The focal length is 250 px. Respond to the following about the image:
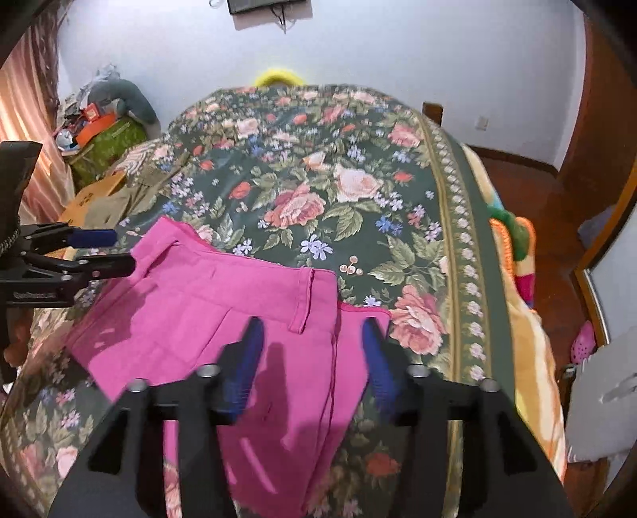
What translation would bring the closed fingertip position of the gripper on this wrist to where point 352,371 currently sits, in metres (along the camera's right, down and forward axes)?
(0.024, 0.030, 0.012)

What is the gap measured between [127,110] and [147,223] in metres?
1.537

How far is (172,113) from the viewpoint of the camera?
1199 millimetres

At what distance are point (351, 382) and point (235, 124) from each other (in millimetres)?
536

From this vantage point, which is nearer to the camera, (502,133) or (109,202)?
(109,202)

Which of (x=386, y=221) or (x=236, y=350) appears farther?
(x=386, y=221)

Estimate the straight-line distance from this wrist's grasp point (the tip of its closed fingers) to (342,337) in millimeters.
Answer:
34

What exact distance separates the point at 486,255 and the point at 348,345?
162 millimetres

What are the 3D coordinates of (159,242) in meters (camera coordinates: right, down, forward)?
(-0.158, -0.023, 0.221)

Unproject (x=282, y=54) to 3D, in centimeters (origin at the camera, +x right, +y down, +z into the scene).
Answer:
(-15.1, -110.9, 94.4)

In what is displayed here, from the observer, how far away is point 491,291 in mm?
173

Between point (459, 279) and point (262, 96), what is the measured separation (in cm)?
64.0

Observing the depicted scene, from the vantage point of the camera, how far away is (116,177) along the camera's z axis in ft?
1.997

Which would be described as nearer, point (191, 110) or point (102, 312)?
point (102, 312)

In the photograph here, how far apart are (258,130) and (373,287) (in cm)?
43.0

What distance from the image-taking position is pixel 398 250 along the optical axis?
21.0 centimetres

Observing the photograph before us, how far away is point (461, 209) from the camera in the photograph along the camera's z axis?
0.739 ft

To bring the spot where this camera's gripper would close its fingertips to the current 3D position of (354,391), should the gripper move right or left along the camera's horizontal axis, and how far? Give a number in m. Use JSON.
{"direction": "right", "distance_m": 0.025}

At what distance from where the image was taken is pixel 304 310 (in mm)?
157

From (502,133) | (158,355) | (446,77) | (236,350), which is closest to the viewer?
(236,350)

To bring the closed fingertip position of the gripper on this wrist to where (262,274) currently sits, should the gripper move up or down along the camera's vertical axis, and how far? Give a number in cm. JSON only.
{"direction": "up", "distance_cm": 2.9}

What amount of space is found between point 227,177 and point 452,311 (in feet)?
0.945

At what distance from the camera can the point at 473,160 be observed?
0.270 m

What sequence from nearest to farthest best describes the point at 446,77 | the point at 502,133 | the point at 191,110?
the point at 191,110, the point at 446,77, the point at 502,133

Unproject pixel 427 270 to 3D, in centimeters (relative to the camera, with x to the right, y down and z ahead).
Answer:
(10.1, 0.5, 19.7)

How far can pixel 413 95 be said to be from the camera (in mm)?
1067

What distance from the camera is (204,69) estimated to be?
3.235ft
